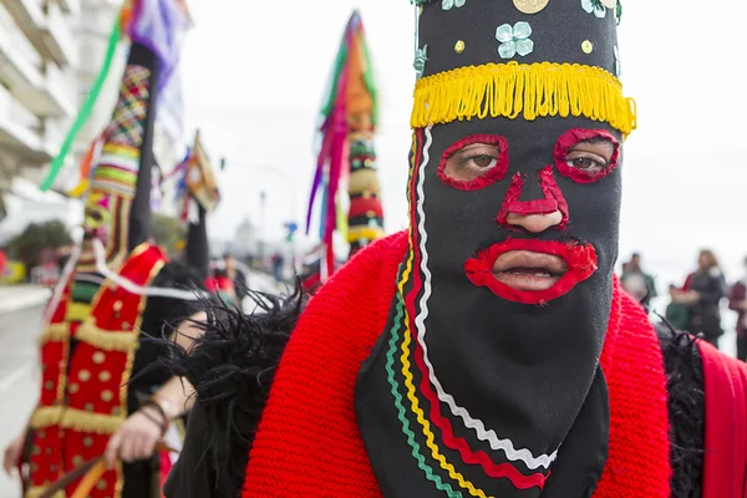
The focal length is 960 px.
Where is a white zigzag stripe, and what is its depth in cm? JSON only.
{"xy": [425, 347], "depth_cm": 94.3}
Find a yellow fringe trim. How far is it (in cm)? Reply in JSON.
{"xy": [522, 93], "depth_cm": 92.4}
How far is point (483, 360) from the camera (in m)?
0.897
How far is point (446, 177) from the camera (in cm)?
94.6
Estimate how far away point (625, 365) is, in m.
0.982
